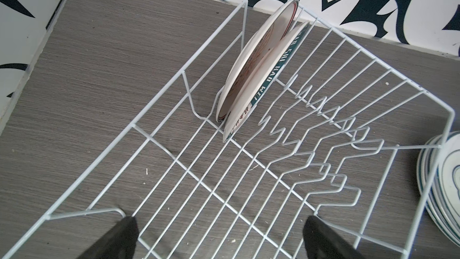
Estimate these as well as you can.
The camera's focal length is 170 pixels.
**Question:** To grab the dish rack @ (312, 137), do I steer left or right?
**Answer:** right

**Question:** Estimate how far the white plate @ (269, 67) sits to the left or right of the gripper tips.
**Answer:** 0.051 m to the right

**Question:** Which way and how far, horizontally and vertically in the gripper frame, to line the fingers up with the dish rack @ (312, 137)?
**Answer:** 0.185 m to the right, 0.076 m down

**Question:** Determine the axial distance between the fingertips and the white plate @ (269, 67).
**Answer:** approx. 0.113 m

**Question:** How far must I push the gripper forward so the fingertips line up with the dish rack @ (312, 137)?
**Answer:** approx. 0.228 m

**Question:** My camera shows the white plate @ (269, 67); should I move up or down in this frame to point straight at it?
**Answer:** up

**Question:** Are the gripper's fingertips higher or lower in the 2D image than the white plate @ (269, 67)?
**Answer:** lower

